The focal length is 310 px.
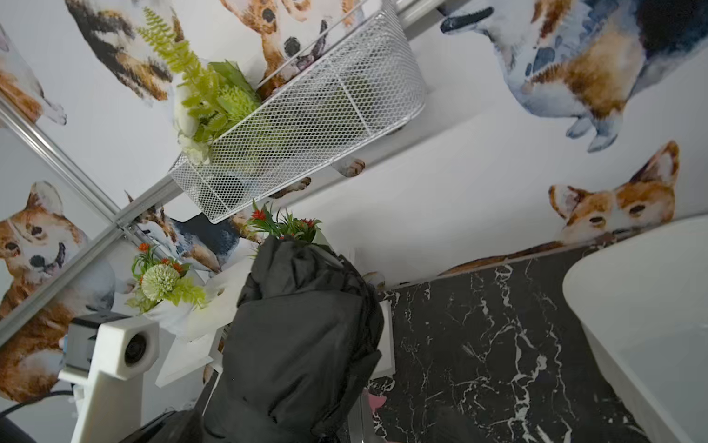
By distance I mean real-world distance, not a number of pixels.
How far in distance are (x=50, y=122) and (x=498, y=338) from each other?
0.969 metres

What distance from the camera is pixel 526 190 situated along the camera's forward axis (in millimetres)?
547

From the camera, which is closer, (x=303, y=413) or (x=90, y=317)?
(x=303, y=413)

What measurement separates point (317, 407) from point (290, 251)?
74 mm

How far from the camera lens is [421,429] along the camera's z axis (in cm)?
43.5

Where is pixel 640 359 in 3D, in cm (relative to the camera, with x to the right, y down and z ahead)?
(31.8, 14.7, 37.9)

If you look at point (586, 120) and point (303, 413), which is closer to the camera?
point (303, 413)

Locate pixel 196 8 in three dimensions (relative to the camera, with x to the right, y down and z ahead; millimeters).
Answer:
(-243, -301, 475)

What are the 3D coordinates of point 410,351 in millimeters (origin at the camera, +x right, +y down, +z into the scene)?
(95, 212, 540)

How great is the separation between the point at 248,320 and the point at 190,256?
2.438 feet

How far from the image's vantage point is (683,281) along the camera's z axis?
362mm

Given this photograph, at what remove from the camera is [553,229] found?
0.574 meters

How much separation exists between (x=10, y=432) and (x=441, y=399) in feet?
1.522

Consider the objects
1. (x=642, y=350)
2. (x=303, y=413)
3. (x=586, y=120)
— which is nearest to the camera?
(x=303, y=413)

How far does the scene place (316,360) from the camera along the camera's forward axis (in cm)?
14.3

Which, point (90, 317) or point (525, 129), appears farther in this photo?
point (525, 129)

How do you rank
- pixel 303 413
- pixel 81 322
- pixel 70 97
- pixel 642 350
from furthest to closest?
pixel 70 97, pixel 642 350, pixel 81 322, pixel 303 413

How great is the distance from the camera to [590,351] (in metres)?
0.420

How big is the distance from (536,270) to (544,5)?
34.6cm

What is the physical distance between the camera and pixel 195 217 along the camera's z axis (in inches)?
28.17

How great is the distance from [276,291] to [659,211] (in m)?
0.623

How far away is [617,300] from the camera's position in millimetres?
368

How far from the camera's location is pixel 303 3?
1.485 ft
